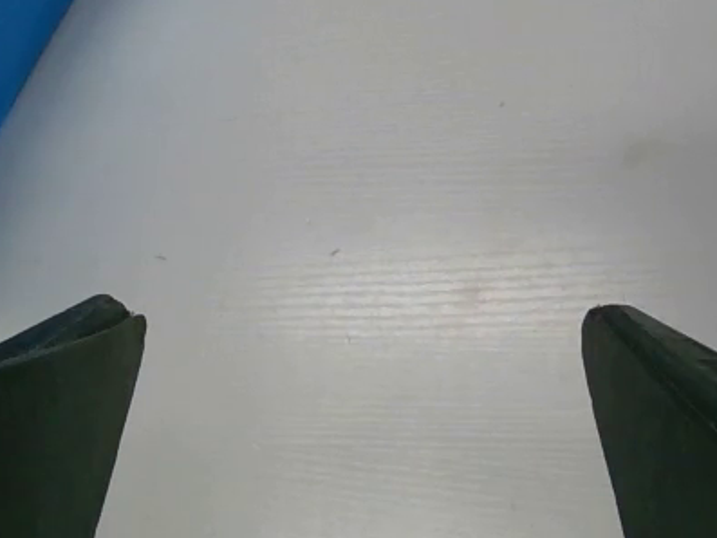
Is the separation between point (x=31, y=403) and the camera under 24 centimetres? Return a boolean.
True
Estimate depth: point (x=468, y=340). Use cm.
38.6
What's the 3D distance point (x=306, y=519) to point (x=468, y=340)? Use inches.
4.8
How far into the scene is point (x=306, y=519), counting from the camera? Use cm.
40.2
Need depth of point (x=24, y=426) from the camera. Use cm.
10.5
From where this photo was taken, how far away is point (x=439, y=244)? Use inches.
15.6
